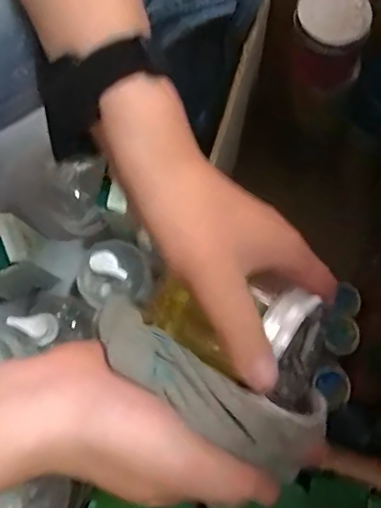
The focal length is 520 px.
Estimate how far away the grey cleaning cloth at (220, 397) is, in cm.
23.8
